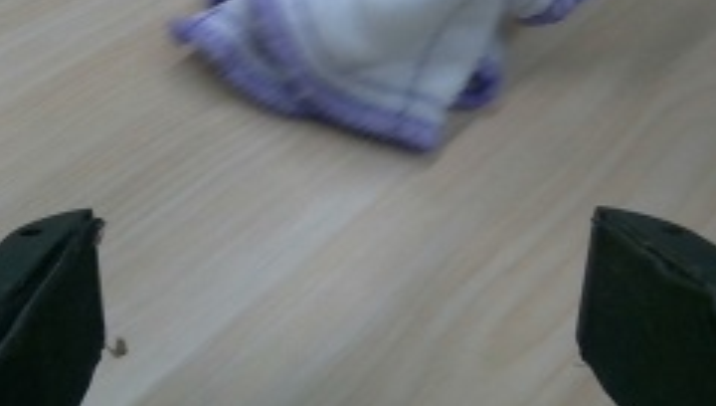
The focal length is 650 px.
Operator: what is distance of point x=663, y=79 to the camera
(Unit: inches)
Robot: Roughly 7.7 inches
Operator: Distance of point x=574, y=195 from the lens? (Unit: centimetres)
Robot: Roughly 16.7 centimetres
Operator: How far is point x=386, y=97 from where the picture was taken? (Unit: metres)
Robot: Roughly 0.166 metres
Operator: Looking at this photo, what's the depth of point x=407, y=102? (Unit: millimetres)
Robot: Roughly 167 millimetres
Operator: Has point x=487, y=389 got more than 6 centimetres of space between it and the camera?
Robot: Yes
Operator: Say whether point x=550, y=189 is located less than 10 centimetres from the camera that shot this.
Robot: No
